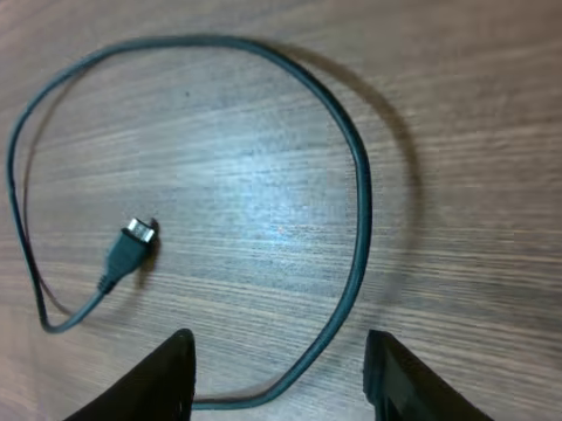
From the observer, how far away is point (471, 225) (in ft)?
0.46

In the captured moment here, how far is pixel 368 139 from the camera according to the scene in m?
0.16

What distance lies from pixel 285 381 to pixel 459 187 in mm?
121

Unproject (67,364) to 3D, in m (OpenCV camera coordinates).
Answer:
(-0.174, 0.126, 0.310)

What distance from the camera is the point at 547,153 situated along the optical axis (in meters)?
0.13

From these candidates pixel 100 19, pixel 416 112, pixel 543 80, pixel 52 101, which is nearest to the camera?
pixel 543 80

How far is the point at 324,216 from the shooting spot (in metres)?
0.17

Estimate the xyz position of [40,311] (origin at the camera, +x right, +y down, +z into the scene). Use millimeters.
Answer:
(-205, 86, 324)

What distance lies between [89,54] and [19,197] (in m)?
0.16

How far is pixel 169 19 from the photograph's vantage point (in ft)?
0.73

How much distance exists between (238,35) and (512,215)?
5.98 inches

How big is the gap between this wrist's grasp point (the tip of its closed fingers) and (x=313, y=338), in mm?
91

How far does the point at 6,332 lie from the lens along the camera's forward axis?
37.2 cm

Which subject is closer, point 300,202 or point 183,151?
point 300,202

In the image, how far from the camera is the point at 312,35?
0.564 feet

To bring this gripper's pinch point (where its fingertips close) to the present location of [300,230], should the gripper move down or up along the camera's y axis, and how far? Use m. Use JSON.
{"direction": "up", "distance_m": 0.025}

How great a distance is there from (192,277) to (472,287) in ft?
0.49

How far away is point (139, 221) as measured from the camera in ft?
0.79

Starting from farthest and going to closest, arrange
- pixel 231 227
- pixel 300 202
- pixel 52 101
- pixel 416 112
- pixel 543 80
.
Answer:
pixel 52 101 → pixel 231 227 → pixel 300 202 → pixel 416 112 → pixel 543 80

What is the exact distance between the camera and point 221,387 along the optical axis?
215 mm

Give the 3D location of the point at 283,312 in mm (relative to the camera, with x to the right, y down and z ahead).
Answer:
(2, 51, 189)

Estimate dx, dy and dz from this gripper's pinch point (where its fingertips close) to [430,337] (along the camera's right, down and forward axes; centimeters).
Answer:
(5.9, 1.6, 5.6)

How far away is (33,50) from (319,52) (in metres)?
0.27

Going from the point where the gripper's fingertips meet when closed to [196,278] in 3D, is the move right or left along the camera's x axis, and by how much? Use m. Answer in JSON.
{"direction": "left", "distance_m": 0.050}

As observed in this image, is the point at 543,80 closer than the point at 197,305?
Yes

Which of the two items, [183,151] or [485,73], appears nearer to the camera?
[485,73]

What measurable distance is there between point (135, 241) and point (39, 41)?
203 mm
